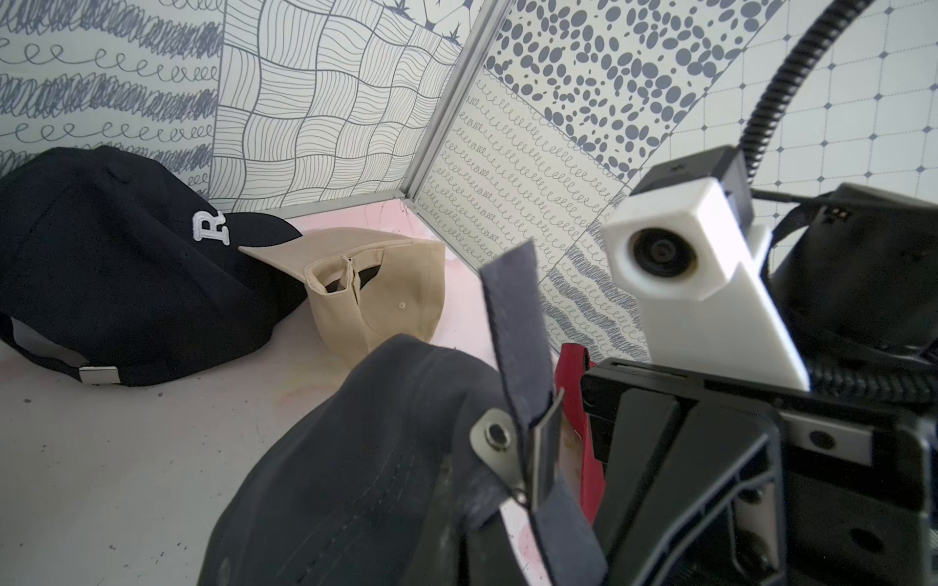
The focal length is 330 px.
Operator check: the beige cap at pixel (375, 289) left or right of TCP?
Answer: The side of the gripper that the beige cap at pixel (375, 289) is on is the left.
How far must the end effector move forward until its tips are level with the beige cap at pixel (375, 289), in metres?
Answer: Counting only the direction the gripper points, the beige cap at pixel (375, 289) is ahead of the jaw tips by 0.294 metres.
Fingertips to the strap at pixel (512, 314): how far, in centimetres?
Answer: Measured from the fingertips, the strap at pixel (512, 314) is 5.5 centimetres away.
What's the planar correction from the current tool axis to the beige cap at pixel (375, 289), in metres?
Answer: To center the beige cap at pixel (375, 289) on the tool axis, the gripper moves 0.106 metres to the left and 0.098 metres down.
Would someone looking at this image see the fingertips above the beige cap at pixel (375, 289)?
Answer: No.
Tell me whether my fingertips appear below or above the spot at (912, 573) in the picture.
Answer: In the picture, the fingertips are above the spot at (912, 573).
